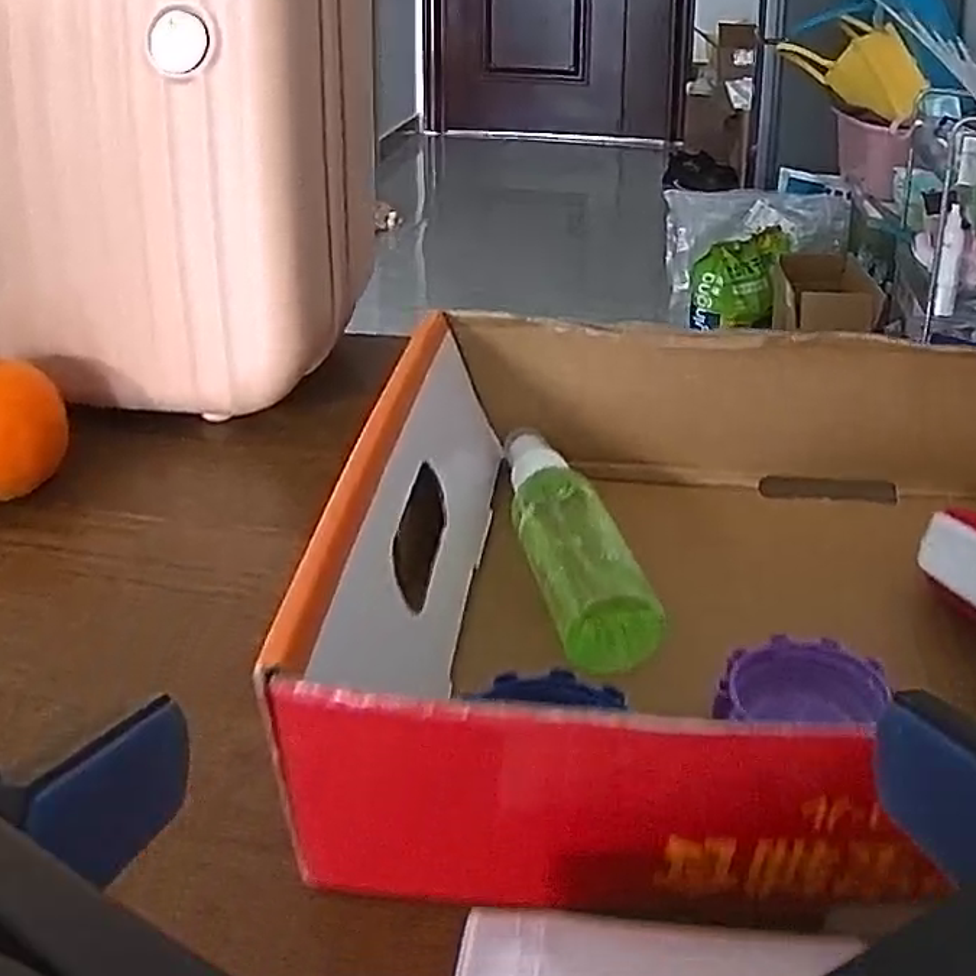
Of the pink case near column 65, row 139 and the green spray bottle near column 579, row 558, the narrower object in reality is the green spray bottle.
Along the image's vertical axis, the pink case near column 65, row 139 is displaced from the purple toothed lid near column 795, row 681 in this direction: up.
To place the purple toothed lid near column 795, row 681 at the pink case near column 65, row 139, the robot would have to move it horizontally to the left in the image.
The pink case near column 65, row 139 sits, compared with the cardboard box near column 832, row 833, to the left in the photo.
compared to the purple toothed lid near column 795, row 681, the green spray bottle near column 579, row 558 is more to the left in this shot.
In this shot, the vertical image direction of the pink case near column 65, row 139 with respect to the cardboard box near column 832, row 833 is up.
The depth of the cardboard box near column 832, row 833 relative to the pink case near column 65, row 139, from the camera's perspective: closer.
